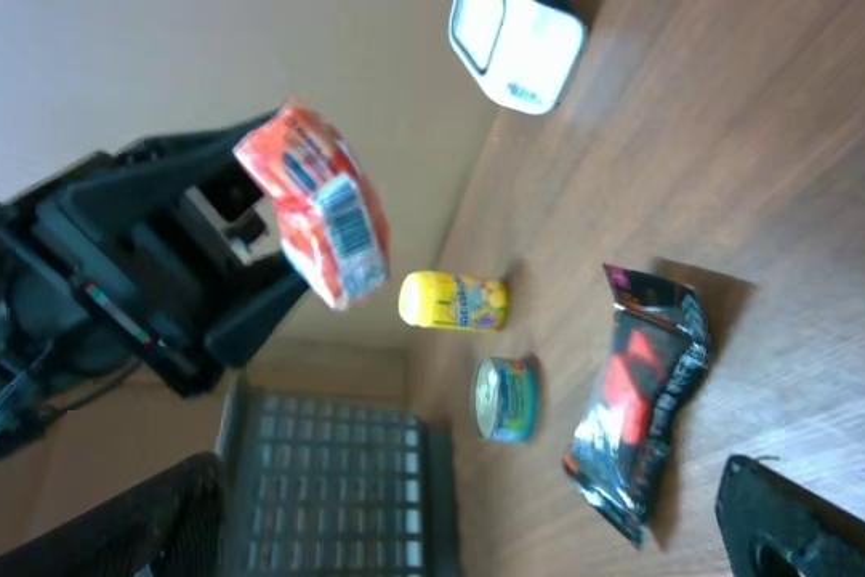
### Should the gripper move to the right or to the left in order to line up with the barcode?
Left.

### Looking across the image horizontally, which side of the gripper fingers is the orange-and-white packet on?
Left.

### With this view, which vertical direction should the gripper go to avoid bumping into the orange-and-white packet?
Down.

